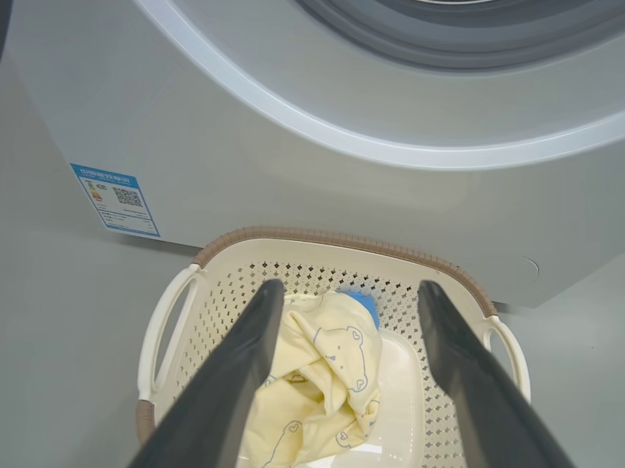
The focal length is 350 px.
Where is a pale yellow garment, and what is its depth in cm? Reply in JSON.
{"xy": [313, 413], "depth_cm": 35.0}
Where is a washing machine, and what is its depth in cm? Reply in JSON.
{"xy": [491, 127], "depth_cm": 29.7}
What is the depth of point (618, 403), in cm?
51.2
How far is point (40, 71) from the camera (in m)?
0.269
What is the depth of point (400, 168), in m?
0.317
